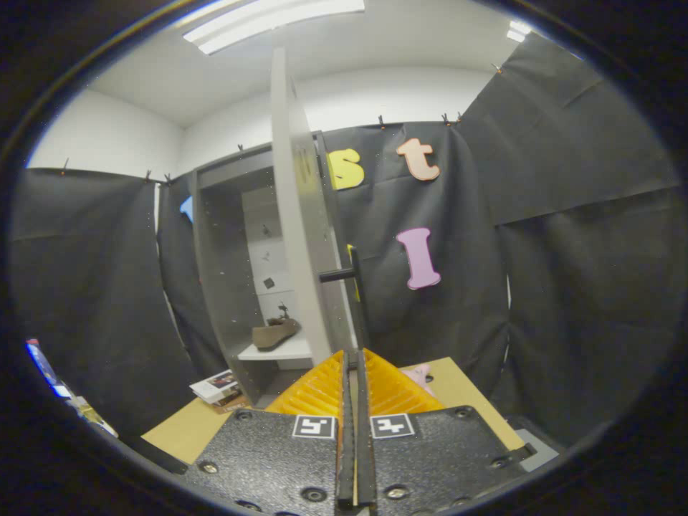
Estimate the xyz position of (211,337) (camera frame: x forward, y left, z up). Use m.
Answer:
(1.017, 0.716, -0.489)

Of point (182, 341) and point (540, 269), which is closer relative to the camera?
point (540, 269)

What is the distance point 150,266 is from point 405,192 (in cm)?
141.2

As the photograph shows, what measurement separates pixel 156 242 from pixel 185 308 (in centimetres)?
48.8

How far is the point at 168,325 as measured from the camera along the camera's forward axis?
951 millimetres

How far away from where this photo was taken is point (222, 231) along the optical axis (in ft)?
2.201

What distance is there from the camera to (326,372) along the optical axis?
11.1cm

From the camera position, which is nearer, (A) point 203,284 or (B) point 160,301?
(A) point 203,284

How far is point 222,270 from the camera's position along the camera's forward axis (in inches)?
24.94

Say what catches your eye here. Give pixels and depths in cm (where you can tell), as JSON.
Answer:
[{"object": "tan table", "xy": [469, 394], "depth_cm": 54.9}, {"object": "shoe cabinet", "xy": [226, 287], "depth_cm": 63.2}, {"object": "black handle", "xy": [356, 274]}, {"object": "door", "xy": [304, 236]}]

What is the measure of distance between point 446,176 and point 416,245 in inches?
15.67

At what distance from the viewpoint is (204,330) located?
1.021 meters

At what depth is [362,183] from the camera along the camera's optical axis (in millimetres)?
976

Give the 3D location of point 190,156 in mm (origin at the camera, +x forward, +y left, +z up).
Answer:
(1296, 1172, 892)

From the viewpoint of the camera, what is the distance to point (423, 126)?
95.0 centimetres

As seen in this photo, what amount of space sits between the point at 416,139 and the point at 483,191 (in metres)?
0.434

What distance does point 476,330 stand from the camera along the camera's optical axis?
35.56 inches

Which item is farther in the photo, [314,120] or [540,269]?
[314,120]
